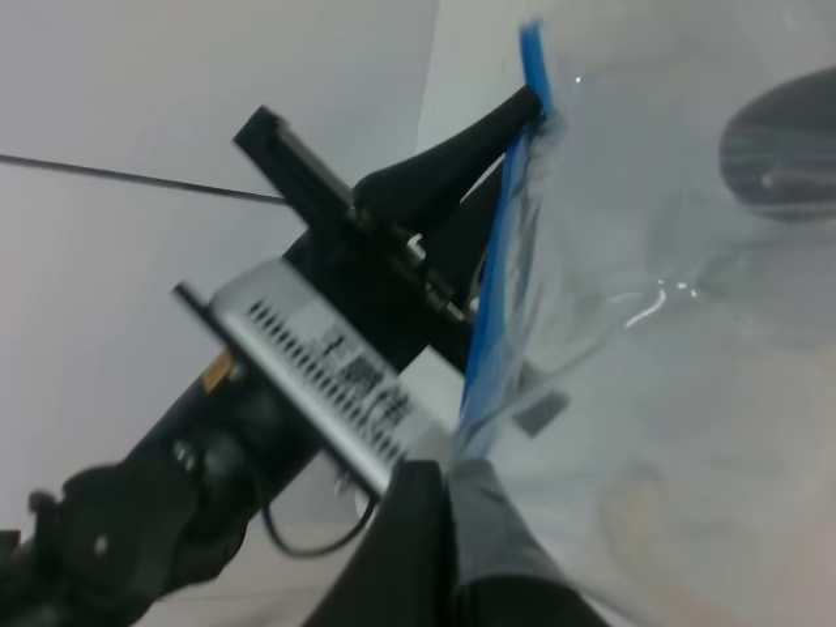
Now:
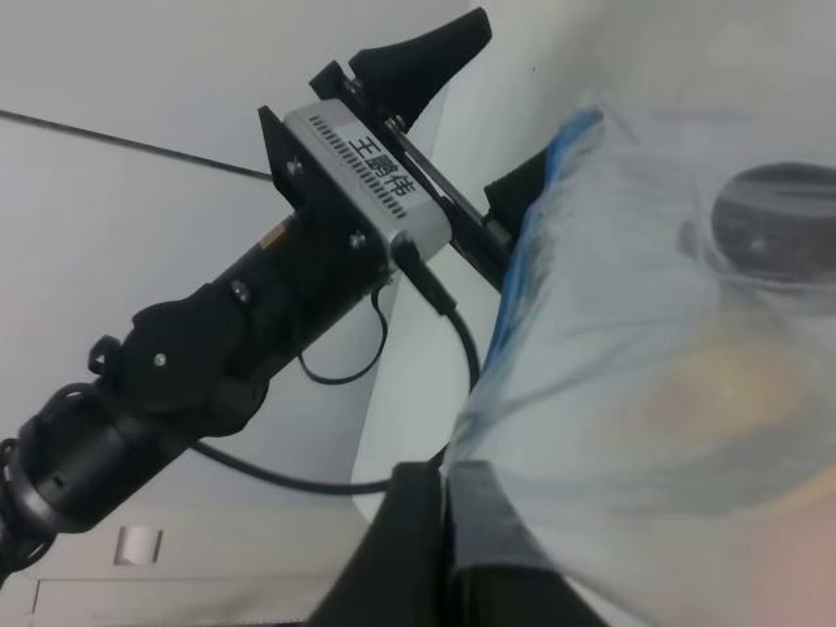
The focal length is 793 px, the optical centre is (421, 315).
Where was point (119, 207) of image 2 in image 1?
[100, 238]
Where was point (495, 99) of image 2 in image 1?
[470, 102]
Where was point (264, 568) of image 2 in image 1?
[286, 584]
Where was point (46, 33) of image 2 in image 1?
[11, 70]
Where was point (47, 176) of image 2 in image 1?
[25, 213]
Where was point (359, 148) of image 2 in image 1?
moved
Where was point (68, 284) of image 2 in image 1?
[55, 319]
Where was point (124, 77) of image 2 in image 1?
[94, 108]
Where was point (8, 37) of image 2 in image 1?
out of view
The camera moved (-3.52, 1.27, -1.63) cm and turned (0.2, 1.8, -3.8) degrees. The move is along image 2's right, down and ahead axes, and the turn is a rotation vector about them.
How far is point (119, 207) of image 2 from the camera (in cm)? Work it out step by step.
Same point in image 1: (100, 238)
Lens distortion: small
Corrected for the turn = (100, 238) rotated by (-0.2, -1.8, 3.8) degrees = (77, 218)
Shift in x = 77 - 119 = -42 px
Pixels from centre = 77 - 421 = -344 px
Depth = (focal length * move right - pixels from centre * move ahead) / shift = (793 * (-3.52) - (-344) * (-1.63)) / (-42) = (-2791.36 - 560.72) / (-42) = -3352.08 / (-42) = 79.8 cm
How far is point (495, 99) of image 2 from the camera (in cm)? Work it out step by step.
Same point in image 1: (470, 102)
Lens distortion: small
Corrected for the turn = (470, 102) rotated by (-0.2, -1.8, 3.8) degrees = (459, 108)
Shift in x = 459 - 495 = -36 px
Pixels from centre = 459 - 421 = 38 px
Depth = (focal length * move right - pixels from centre * move ahead) / shift = (793 * (-3.52) - 38 * (-1.63)) / (-36) = (-2791.36 - (-61.94)) / (-36) = -2729.42 / (-36) = 75.8 cm
